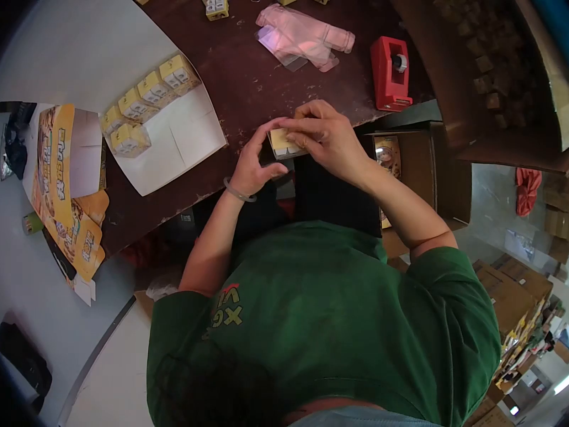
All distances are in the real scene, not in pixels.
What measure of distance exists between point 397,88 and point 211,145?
0.37 metres

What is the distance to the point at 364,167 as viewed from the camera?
280 millimetres

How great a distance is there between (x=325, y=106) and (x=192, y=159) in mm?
255

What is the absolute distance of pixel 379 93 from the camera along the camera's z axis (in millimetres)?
350

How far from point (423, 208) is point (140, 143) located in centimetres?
52.7

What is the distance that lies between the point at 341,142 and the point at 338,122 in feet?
0.09

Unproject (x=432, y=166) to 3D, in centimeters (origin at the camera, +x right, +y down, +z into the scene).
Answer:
(49.1, -15.6, 59.9)

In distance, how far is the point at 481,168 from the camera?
94.9 cm

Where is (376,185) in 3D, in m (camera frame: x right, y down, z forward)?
(0.129, -0.039, 0.288)

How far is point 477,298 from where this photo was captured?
0.541 feet

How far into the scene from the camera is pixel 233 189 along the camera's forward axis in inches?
13.98

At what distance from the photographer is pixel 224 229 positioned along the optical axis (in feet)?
1.21

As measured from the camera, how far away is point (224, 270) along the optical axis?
1.197 ft

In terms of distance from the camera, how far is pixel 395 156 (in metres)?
0.77

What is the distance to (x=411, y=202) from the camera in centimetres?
30.1

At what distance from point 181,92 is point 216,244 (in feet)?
0.97

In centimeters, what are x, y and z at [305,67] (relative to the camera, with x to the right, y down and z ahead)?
(3.5, -28.3, 35.5)

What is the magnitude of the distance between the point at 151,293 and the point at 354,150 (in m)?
0.77
